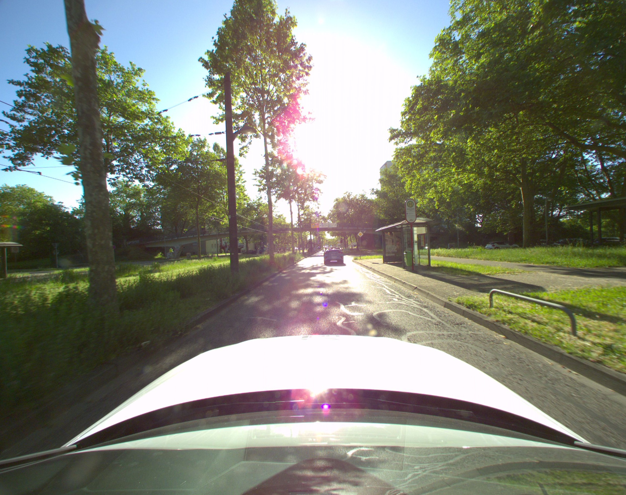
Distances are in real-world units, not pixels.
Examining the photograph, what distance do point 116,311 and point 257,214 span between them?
2609 inches

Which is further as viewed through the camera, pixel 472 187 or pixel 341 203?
pixel 341 203

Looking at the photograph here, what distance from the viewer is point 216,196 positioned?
98.7 feet

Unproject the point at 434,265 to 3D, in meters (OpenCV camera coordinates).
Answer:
(5.98, 0.98, 11.95)

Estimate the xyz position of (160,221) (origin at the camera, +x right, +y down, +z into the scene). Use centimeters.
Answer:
(-3587, -545, 5341)

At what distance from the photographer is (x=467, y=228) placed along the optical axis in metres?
48.7

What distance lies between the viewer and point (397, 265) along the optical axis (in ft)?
46.5

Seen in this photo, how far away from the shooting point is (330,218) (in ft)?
216

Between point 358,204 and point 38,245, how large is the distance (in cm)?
6091

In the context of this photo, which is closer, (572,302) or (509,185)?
(572,302)

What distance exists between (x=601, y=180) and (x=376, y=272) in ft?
140

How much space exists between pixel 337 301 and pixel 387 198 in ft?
210

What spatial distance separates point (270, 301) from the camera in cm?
659

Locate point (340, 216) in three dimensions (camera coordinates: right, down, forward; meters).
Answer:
(6.12, -7.82, 62.41)

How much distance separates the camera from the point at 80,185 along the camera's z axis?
3736mm

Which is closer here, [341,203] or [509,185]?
[509,185]

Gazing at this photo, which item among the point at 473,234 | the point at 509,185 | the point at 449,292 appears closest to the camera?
the point at 449,292

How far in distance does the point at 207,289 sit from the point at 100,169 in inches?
193

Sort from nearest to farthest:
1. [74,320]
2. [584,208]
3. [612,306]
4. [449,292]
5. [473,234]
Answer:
[74,320], [612,306], [449,292], [584,208], [473,234]

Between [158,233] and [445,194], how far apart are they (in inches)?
2460

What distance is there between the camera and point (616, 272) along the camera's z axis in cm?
789

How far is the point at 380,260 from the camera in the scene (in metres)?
19.3

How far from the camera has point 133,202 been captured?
171ft
